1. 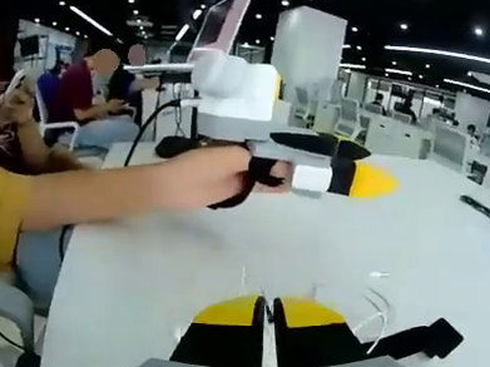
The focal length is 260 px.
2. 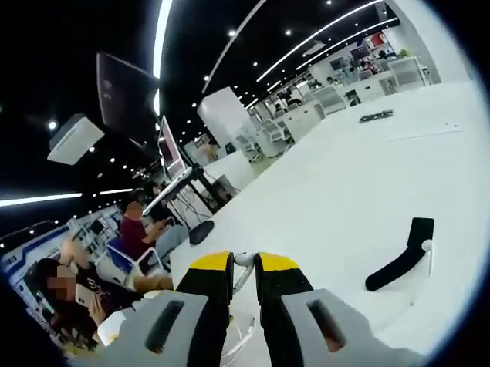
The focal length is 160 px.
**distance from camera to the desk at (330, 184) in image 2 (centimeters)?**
31.9 centimeters

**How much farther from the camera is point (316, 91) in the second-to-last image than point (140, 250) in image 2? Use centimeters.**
280.0 centimeters

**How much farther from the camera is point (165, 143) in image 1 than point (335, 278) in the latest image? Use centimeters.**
35.7 centimeters

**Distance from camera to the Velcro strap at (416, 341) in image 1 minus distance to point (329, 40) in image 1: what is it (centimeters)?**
-411.4 centimeters

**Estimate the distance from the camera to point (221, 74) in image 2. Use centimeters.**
366.2 centimeters

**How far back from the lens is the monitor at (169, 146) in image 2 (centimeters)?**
64.1 centimeters

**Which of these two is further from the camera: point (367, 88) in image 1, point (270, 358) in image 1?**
point (367, 88) in image 1

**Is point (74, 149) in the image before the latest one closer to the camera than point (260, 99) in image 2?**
yes

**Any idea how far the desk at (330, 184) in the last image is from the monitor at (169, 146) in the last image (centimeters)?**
62.3 centimeters

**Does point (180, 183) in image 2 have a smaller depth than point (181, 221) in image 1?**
no

